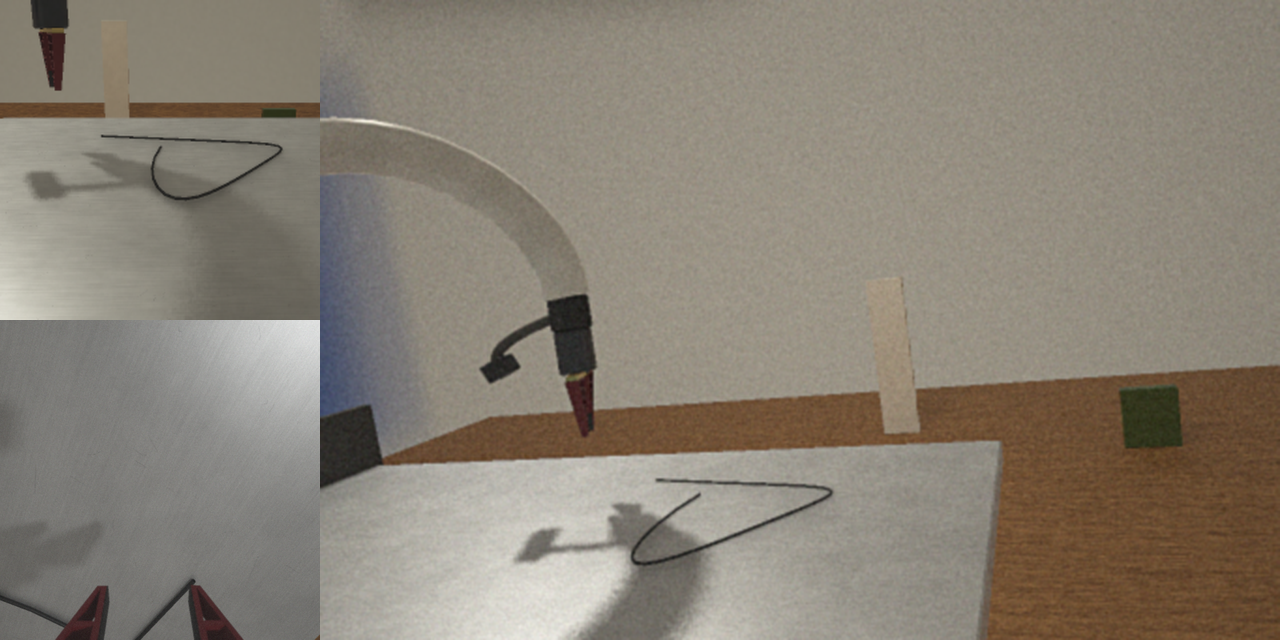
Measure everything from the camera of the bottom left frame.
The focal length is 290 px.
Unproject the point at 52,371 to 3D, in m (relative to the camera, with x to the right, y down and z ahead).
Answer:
(-0.060, -0.060, 0.160)

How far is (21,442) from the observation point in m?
0.18

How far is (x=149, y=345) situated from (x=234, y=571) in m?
0.16

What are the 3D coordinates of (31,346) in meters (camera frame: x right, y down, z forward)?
(-0.069, -0.072, 0.155)

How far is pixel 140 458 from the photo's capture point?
0.593 ft

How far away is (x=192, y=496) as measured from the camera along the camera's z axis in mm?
192

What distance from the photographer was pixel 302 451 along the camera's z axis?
17.9 cm

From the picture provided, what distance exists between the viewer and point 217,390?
16.5 centimetres

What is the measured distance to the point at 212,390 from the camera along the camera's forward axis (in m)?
0.17

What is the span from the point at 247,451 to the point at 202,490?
37 millimetres

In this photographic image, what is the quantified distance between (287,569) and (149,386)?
16.1 cm

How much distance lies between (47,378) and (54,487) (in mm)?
68

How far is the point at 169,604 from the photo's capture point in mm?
227

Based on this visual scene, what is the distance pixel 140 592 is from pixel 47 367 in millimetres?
169

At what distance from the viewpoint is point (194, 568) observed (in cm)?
21.5

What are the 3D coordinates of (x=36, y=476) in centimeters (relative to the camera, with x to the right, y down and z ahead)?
(-8.0, -0.2, 18.6)

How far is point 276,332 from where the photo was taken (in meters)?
0.15
